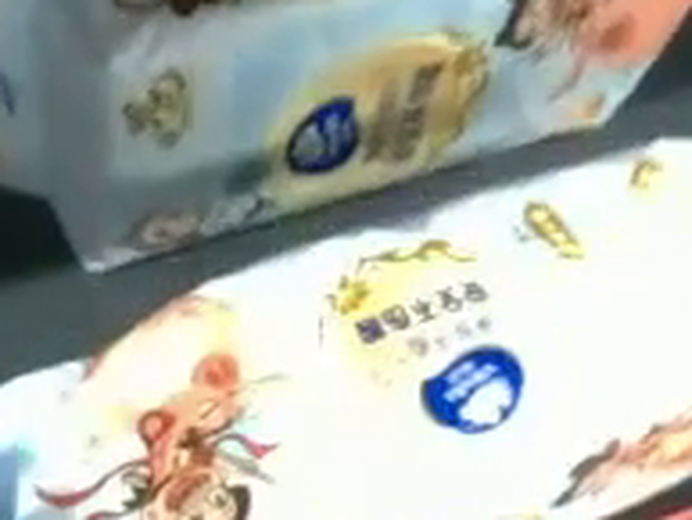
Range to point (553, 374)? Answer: 262 mm.
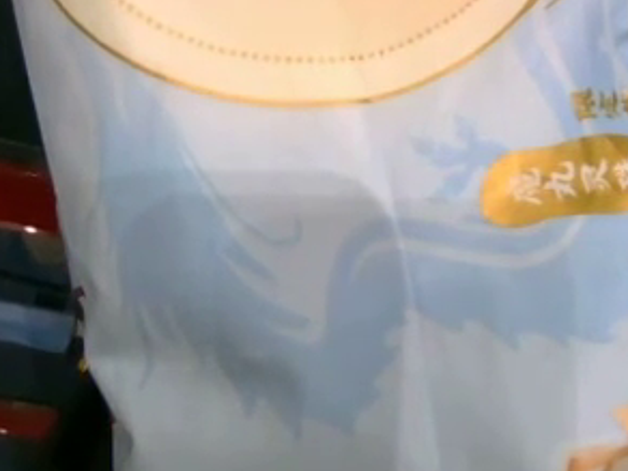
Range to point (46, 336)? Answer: 706 mm.
